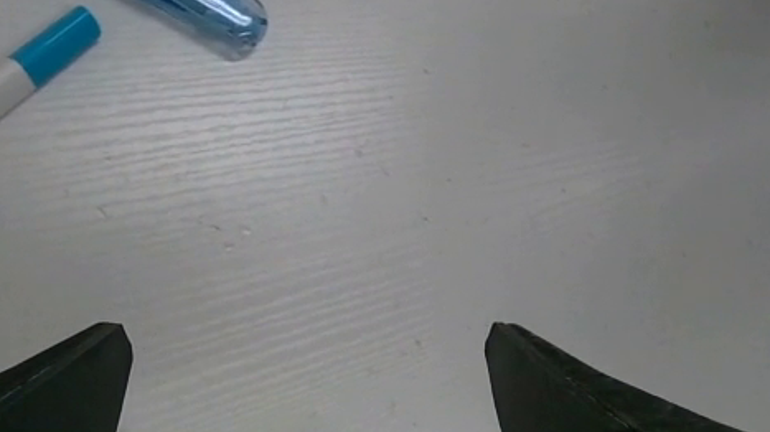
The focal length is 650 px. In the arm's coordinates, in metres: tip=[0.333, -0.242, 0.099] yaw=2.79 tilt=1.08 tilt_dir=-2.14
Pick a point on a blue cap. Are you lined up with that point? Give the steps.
Blue cap: at (71, 35)
Going straight down, the gripper lands at: (223, 346)
Gap right in the picture ~ -0.056 m
Gap up in the picture ~ 0.103 m
Picture right, in the arm's axes = (cos(yaw), sin(yaw)) = (cos(2.79), sin(2.79)) = (-0.939, 0.344)
Picture up, in the arm's axes = (-sin(yaw), cos(yaw)) = (-0.344, -0.939)
Move = gap right * picture right + gap up * picture up = -0.056 * (-0.939, 0.344) + 0.103 * (-0.344, -0.939) = (0.017, -0.116) m
Target = tip + move = (0.333, -0.242) + (0.017, -0.116) = (0.350, -0.358) m
Length of the move = sqrt(0.017**2 + (-0.116)**2) = 0.117 m
Lined up (within 0.02 m)? 0.117 >= 0.02, so no
